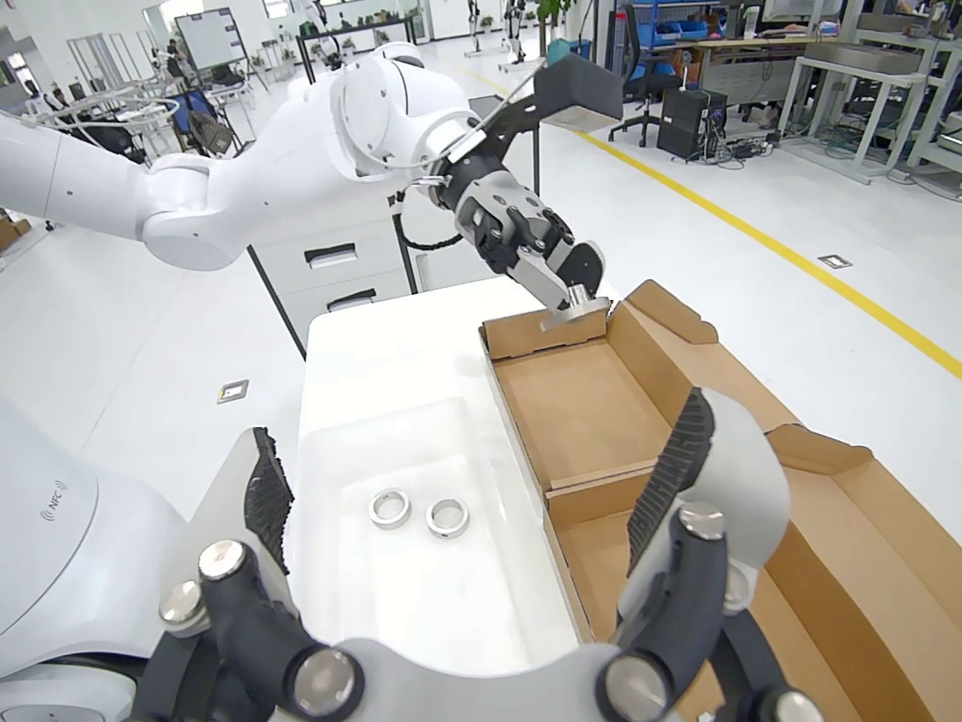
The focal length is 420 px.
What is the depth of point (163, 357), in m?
2.022
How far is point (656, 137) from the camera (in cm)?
347.9
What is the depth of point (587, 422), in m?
0.570
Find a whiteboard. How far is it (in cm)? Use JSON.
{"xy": [210, 33], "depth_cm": 405.7}
